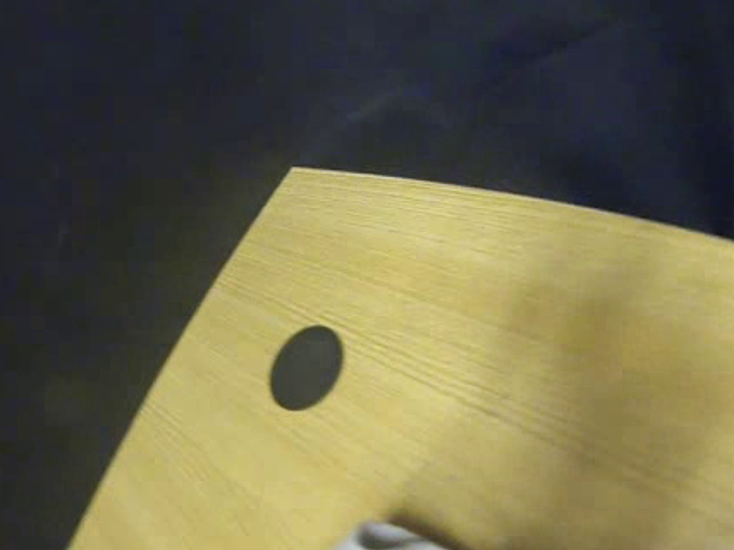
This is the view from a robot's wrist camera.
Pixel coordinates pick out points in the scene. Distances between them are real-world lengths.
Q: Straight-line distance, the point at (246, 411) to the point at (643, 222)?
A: 0.295 metres.
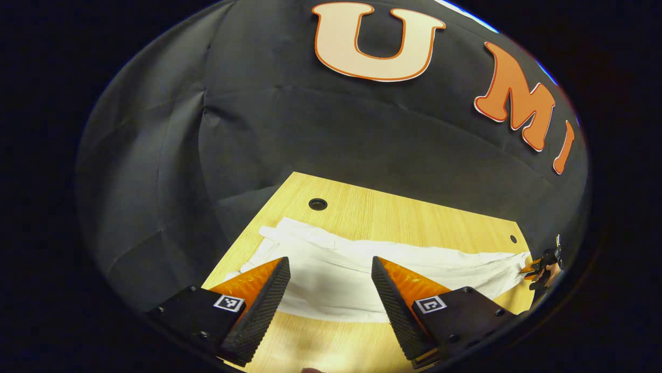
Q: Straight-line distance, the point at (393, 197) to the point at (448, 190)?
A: 0.213 metres.
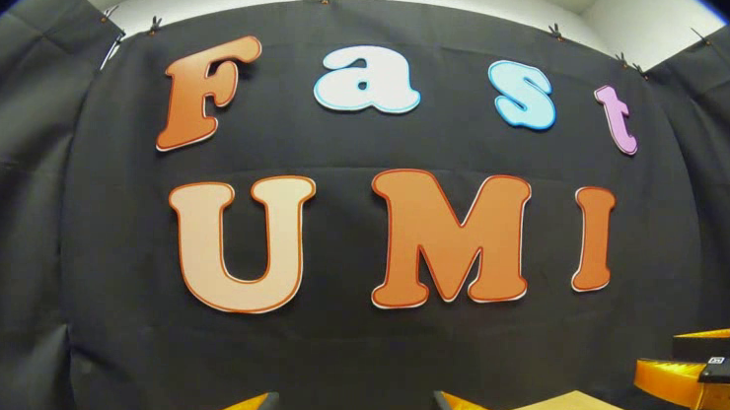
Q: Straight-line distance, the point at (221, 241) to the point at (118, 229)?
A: 0.301 metres.
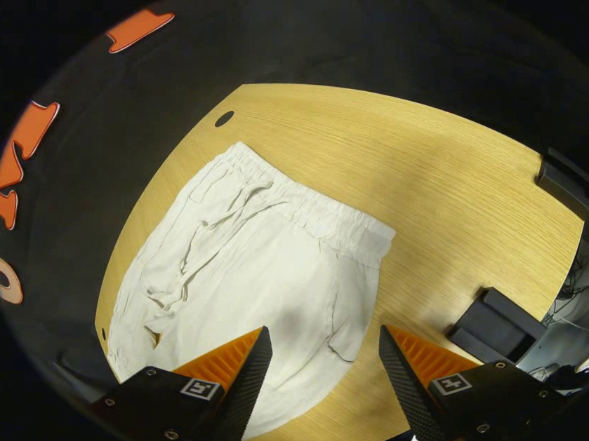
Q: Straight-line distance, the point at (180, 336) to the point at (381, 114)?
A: 0.424 metres.
